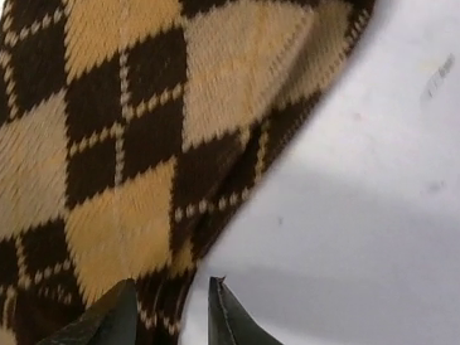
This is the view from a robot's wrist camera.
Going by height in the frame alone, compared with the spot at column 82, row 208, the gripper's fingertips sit lower.
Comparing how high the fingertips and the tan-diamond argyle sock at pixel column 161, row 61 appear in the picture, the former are lower.
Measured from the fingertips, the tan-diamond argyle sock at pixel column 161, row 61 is 0.066 metres away.
